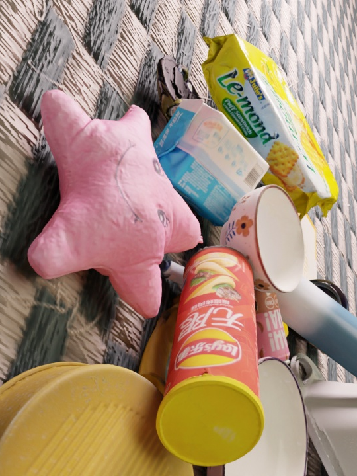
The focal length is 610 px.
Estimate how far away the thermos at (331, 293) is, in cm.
88.2
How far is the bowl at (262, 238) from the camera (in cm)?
64.2
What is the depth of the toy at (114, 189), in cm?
50.4
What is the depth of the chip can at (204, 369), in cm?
49.3
